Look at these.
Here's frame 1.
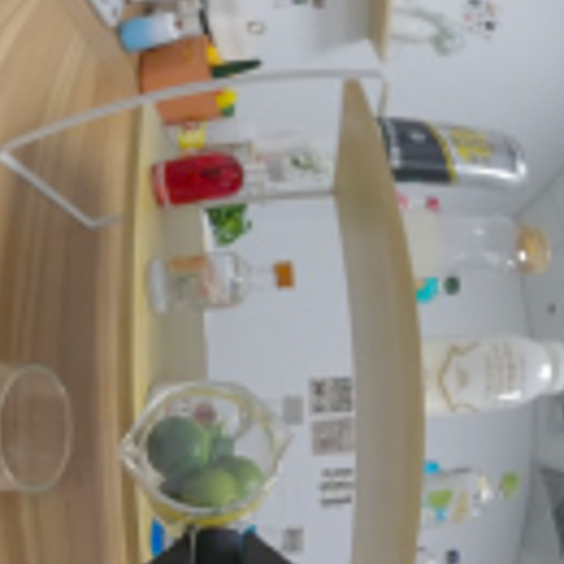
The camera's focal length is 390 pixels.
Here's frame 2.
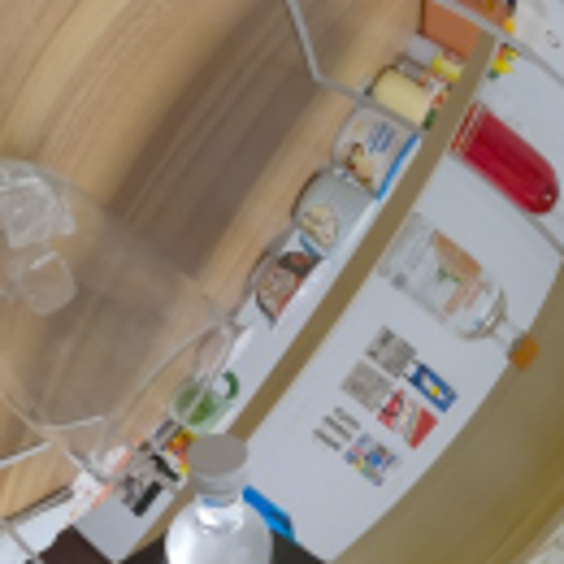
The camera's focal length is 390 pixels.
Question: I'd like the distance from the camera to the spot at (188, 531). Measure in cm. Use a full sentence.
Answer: The distance from the camera to the spot at (188, 531) is 9 centimetres.

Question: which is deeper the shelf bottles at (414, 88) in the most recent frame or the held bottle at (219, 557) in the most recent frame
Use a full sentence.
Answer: From the camera's viewpoint, the farther of the shelf bottles at (414, 88) in the most recent frame and the held bottle at (219, 557) in the most recent frame is the shelf bottles.

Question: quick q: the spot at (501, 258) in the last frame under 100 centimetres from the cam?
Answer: No.

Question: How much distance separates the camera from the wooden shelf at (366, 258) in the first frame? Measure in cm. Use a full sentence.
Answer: From the lens, the wooden shelf at (366, 258) in the first frame is about 31 centimetres away.

